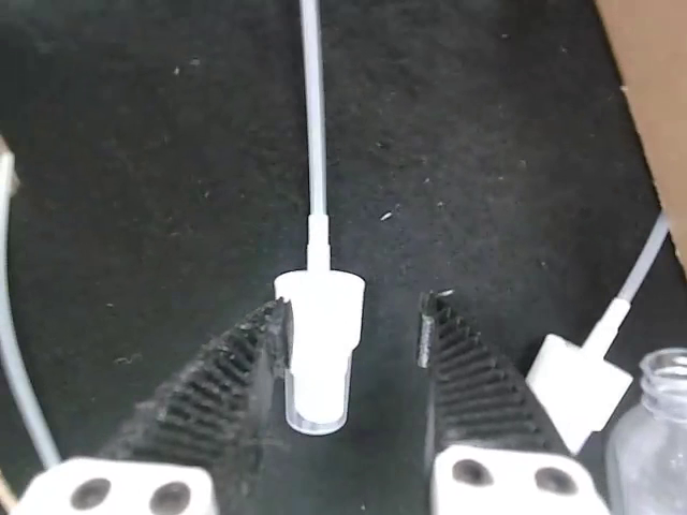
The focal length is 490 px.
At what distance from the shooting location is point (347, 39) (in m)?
0.14

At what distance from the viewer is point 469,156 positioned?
14.9cm

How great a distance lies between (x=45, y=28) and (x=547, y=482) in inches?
6.32

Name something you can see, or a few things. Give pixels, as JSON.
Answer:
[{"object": "bare-necked bottle", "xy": [654, 428]}]

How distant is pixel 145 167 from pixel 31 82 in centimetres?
3.8

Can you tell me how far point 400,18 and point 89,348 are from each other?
13.7 cm

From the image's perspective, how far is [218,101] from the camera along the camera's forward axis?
0.14m

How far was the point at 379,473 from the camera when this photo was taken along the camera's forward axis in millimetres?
170

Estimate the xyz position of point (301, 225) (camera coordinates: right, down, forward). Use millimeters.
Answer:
(-11, -8, 152)

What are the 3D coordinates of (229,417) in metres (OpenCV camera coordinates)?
(-0.021, 0.032, 0.094)

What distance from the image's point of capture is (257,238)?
151 mm

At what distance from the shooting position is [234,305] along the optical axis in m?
0.15

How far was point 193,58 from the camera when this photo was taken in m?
0.14

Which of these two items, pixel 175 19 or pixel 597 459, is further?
pixel 597 459

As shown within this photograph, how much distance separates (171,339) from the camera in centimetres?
15.6

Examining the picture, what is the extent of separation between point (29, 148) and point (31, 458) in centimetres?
10.0
